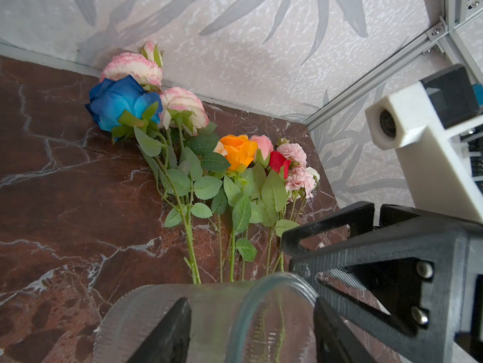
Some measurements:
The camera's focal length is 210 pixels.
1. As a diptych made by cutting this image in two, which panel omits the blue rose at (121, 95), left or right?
right
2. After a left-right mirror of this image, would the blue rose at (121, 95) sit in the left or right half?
right
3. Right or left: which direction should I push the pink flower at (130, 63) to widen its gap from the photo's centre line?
left
